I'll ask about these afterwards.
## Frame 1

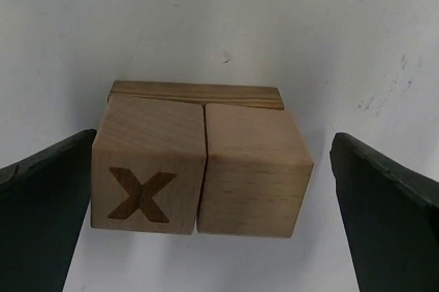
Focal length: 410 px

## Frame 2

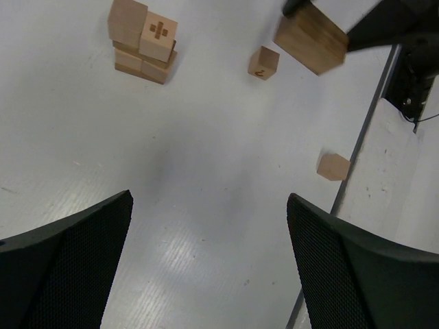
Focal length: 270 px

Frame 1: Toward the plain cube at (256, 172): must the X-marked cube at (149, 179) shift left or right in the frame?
right
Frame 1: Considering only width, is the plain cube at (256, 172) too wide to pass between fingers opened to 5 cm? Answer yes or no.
no
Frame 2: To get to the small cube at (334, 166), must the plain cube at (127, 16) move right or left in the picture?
right
